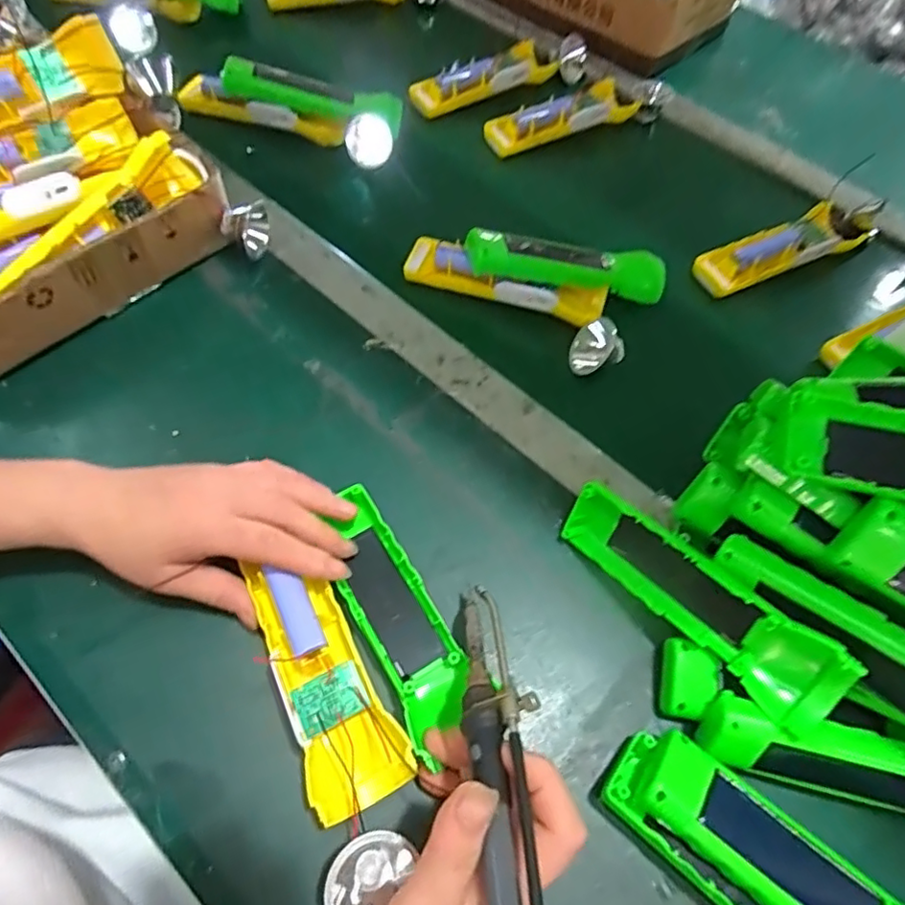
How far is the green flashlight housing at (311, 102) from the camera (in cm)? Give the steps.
Opposite edges: (219, 74), (402, 117)
Real size ~ 17.9 cm
Apparent size = sqrt((402 - 219)**2 + (117 - 74)**2) = 188 px
Focal length ~ 580 px
Depth = focal length * real size / apparent size = 580 * 17.9 / 188 = 55.2 cm
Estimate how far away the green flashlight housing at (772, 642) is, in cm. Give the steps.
Opposite edges: (564, 520), (838, 702)
Real size ~ 18.3 cm
Apparent size = sqrt((838 - 564)**2 + (702 - 520)**2) = 329 px
Depth = focal length * real size / apparent size = 580 * 18.3 / 329 = 32.3 cm
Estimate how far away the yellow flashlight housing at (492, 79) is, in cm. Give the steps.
Opposite edges: (410, 102), (551, 57)
Real size ~ 15.8 cm
Apparent size = sqrt((551 - 410)**2 + (102 - 57)**2) = 148 px
Depth = focal length * real size / apparent size = 580 * 15.8 / 148 = 61.9 cm
